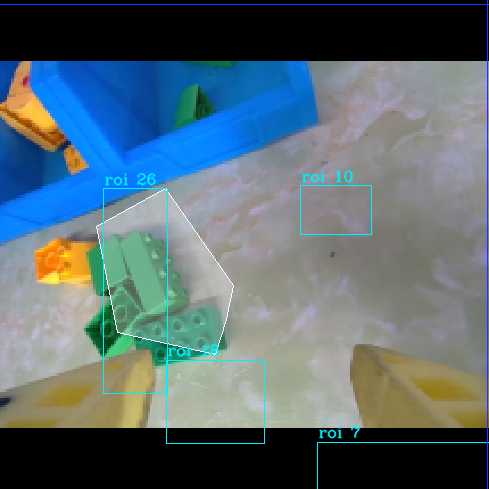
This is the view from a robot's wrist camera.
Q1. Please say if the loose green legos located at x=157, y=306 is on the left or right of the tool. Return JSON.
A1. {"estimate": "left"}

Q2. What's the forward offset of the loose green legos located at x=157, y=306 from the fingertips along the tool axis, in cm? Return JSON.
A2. {"estimate_cm": 10.2}

